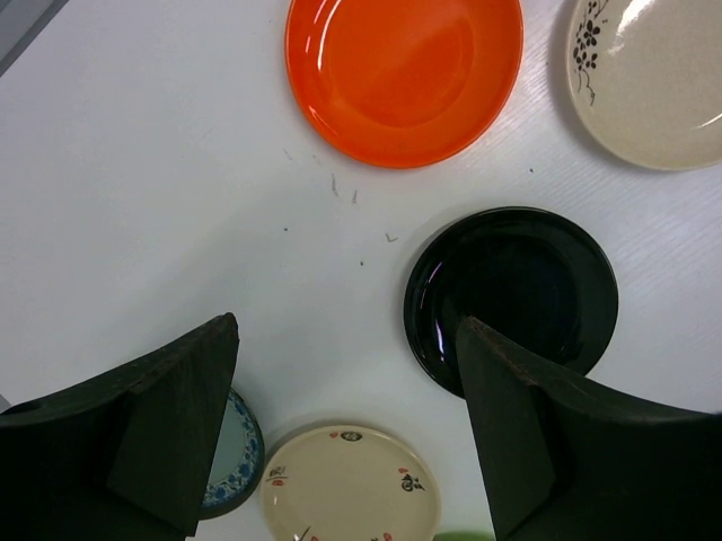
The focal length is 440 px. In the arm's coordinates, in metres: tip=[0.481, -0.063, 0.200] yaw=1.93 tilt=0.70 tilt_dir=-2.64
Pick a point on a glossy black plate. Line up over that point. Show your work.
Glossy black plate: pixel (520, 269)
Where the gripper would land: (385, 252)
Offset right in the image ≈ 0.099 m
Offset up in the image ≈ -0.012 m
Image right, in the arm's axes = (cos(yaw), sin(yaw)) = (cos(1.93), sin(1.93)) = (-0.352, 0.936)
Image up, in the arm's axes = (-sin(yaw), cos(yaw)) = (-0.936, -0.352)
Move = offset right × image right + offset up × image up = 0.099 × (-0.352, 0.936) + (-0.012) × (-0.936, -0.352) = (-0.024, 0.097) m
Goal = tip + move = (0.481, -0.063) + (-0.024, 0.097) = (0.457, 0.034) m
Length of the move = √((-0.024)² + 0.097²) = 0.100 m
Lined up already (within 0.02 m)? 0.100 ≥ 0.02, so no
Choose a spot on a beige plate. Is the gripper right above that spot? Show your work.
Beige plate: pixel (340, 484)
Where the gripper would land: (385, 252)
Offset right in the image ≈ -0.039 m
Offset up in the image ≈ -0.202 m
Image right, in the arm's axes = (cos(yaw), sin(yaw)) = (cos(1.93), sin(1.93)) = (-0.352, 0.936)
Image up, in the arm's axes = (-sin(yaw), cos(yaw)) = (-0.936, -0.352)
Move = offset right × image right + offset up × image up = -0.039 × (-0.352, 0.936) + (-0.202) × (-0.936, -0.352) = (0.203, 0.035) m
Goal = tip + move = (0.481, -0.063) + (0.203, 0.035) = (0.684, -0.028) m
Length of the move = √(0.203² + 0.035²) = 0.206 m
Lined up (within 0.02 m)? 0.206 ≥ 0.02, so no
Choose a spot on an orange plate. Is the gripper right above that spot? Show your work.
Orange plate: pixel (399, 81)
Where the gripper would land: (385, 252)
Offset right in the image ≈ 0.011 m
Offset up in the image ≈ 0.119 m
Image right, in the arm's axes = (cos(yaw), sin(yaw)) = (cos(1.93), sin(1.93)) = (-0.352, 0.936)
Image up, in the arm's axes = (-sin(yaw), cos(yaw)) = (-0.936, -0.352)
Move = offset right × image right + offset up × image up = 0.011 × (-0.352, 0.936) + 0.119 × (-0.936, -0.352) = (-0.115, -0.032) m
Goal = tip + move = (0.481, -0.063) + (-0.115, -0.032) = (0.366, -0.095) m
Length of the move = √((-0.115)² + (-0.032)²) = 0.119 m
Lined up (within 0.02 m)? 0.119 ≥ 0.02, so no
